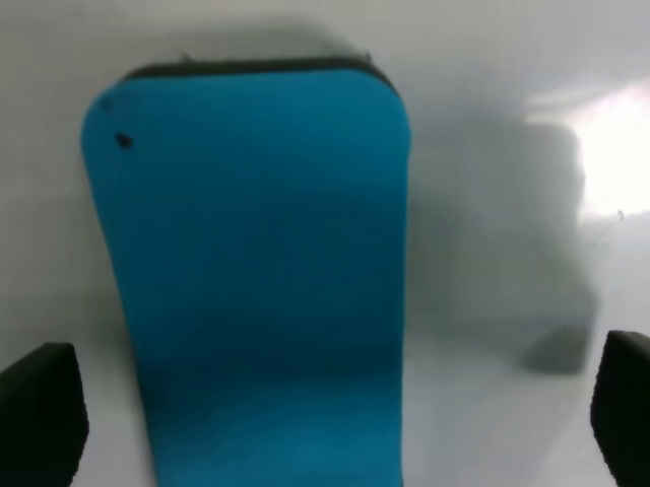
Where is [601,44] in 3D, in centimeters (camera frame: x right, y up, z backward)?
(4.5, 3.3, -10.0)

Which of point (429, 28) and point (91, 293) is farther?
point (91, 293)

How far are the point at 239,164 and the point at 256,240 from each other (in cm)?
1.4

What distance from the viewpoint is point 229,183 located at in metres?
0.102

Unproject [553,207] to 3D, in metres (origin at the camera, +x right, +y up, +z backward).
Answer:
(0.042, 0.007, -0.111)

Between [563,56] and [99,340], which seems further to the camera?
[99,340]

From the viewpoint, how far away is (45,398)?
0.342ft

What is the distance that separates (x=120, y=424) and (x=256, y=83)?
0.265 feet

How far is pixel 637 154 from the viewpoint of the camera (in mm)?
108

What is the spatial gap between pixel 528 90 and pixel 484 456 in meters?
0.078

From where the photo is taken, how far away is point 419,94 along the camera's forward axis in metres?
0.104

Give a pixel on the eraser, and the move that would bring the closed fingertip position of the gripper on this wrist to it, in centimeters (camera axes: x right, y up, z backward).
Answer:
(253,285), offset (-1.7, 2.4, 1.0)

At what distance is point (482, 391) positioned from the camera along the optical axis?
127mm

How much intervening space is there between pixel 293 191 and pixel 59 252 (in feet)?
0.159

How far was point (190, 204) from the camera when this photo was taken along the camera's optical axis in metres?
0.103

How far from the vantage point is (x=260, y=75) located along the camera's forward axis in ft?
0.313

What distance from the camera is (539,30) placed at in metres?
0.100
